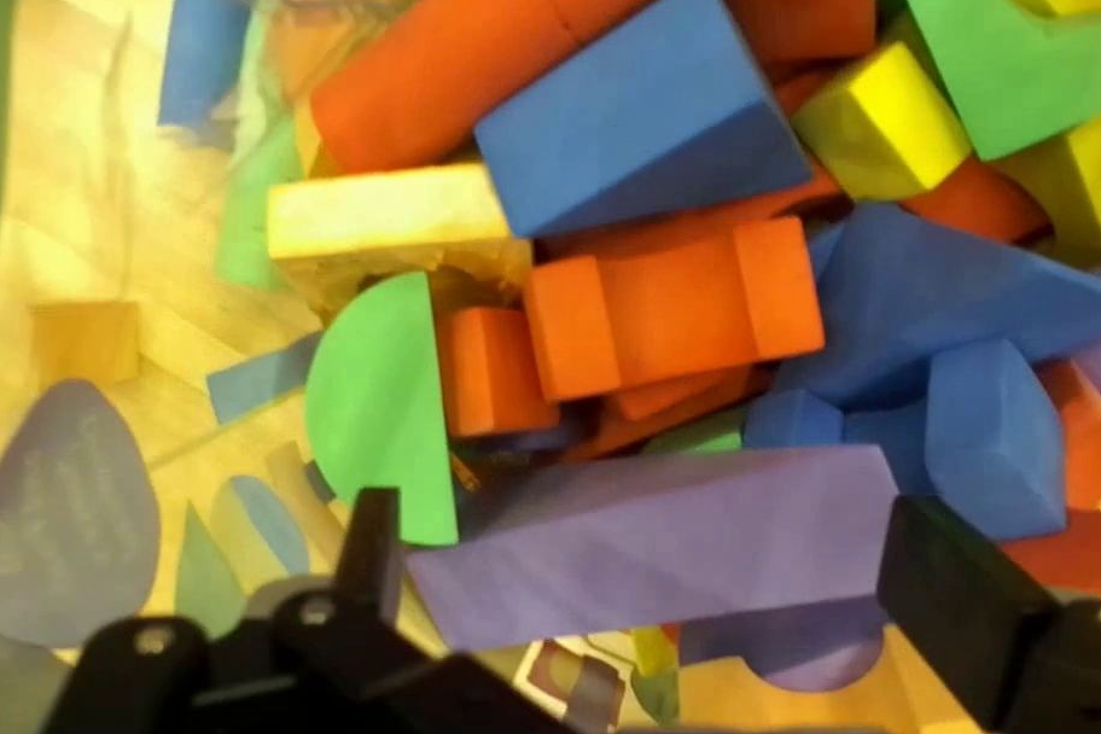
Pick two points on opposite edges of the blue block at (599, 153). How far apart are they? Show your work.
Physical size ≈ 7.2 cm
Opposite edges: (501, 201), (762, 75)
Size in the image = √((762 - 501)² + (201 - 75)²) = 290 px
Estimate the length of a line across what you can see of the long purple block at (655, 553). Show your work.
Physical size ≈ 5.1 cm
Opposite edges: (642, 457), (665, 622)
Size in the image = √((665 - 642)² + (622 - 457)²) = 167 px
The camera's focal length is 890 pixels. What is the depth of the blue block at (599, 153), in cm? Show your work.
Depth = focal length × physical size / size in the image = 890 × 7.2 / 290 = 22.1 cm
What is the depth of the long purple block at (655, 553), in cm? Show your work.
Depth = focal length × physical size / size in the image = 890 × 5.1 / 167 = 27.2 cm
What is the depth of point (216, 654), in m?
0.111
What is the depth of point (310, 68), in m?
0.322
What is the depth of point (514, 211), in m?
0.241
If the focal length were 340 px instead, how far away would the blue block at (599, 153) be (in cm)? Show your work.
Depth = focal length × physical size / size in the image = 340 × 7.2 / 290 = 8.4 cm
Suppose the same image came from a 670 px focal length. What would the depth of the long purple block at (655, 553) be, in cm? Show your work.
Depth = focal length × physical size / size in the image = 670 × 5.1 / 167 = 20.5 cm
